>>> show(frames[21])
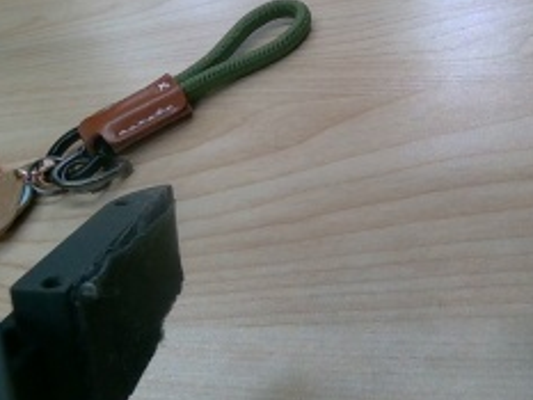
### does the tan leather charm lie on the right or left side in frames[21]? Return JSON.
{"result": "left"}

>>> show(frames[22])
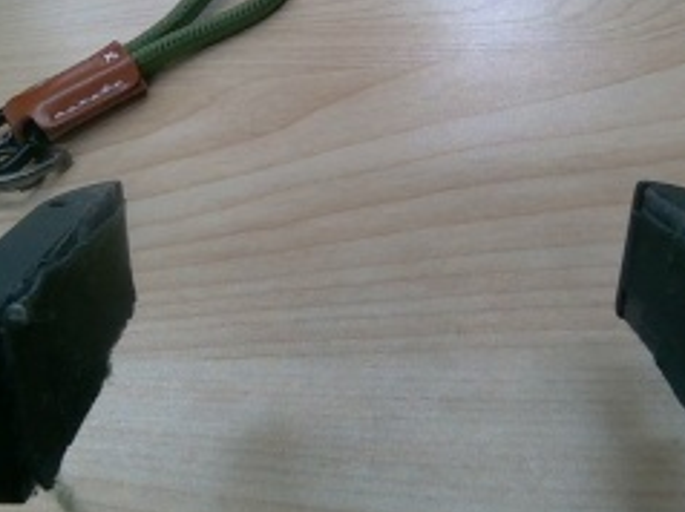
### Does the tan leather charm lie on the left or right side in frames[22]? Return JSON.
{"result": "left"}

